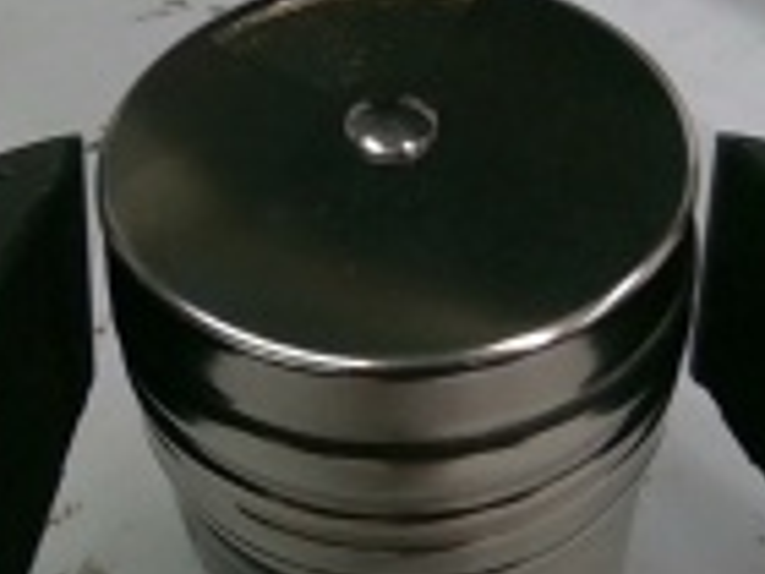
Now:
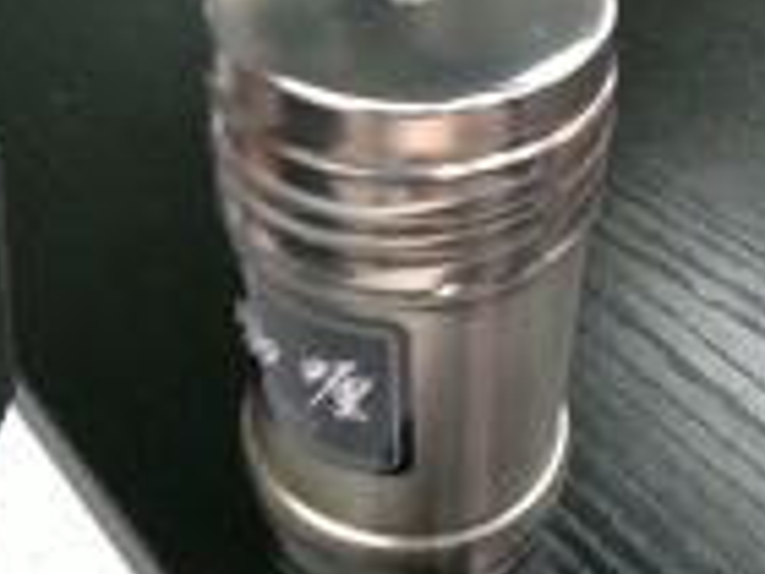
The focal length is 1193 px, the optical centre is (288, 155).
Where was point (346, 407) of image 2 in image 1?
moved
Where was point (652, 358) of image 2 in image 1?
out of view
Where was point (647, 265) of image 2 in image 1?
out of view
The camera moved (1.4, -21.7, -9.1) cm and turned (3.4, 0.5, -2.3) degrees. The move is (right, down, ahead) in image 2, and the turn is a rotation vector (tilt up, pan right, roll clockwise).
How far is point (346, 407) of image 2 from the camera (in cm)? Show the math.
In image 1: it moved, so can't triangulate
Depth by eye ~ 12.9 cm
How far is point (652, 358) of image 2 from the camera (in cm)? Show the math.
In image 1: out of view, so can't triangulate
Depth by eye ~ 18.3 cm
